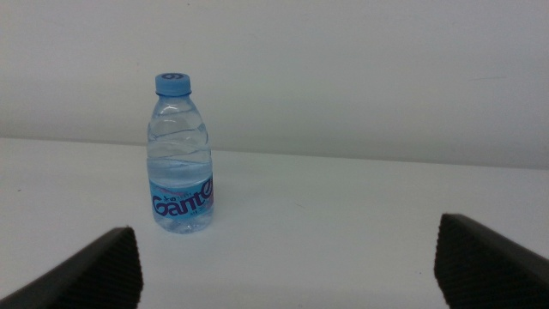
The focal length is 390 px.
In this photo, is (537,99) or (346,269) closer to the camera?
(346,269)

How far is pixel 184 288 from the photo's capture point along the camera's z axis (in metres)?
0.35

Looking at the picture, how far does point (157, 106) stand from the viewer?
1.263 feet

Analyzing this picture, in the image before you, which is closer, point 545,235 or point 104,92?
point 545,235

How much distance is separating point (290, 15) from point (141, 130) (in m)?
0.31

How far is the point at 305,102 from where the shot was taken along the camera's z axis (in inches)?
24.49

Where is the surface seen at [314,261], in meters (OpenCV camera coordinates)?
(0.047, 0.108, 0.400)

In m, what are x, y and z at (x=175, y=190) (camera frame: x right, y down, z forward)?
(-0.096, 0.036, 0.402)

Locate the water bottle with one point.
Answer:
(181,154)

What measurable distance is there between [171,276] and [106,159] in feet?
0.90

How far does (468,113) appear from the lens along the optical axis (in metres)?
0.62

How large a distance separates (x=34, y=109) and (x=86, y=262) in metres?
0.65

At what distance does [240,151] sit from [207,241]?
10.51 inches

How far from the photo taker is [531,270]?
0.09m

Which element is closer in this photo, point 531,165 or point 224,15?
point 224,15

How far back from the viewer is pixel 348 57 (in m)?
0.59

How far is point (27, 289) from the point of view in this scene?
88 millimetres

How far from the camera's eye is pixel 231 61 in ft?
1.96
